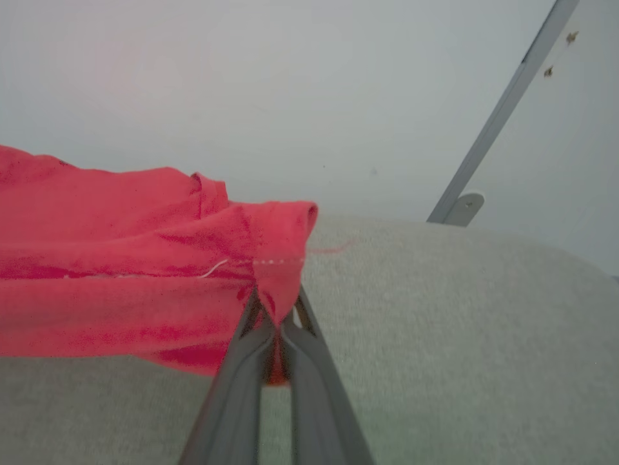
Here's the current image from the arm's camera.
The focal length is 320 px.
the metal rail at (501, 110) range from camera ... 407 millimetres
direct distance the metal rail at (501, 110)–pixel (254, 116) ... 297 millimetres
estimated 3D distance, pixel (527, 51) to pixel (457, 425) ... 375 millimetres
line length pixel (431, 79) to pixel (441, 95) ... 27 millimetres
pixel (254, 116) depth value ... 379 millimetres
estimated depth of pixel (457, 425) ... 191 millimetres
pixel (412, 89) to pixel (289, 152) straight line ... 161 millimetres
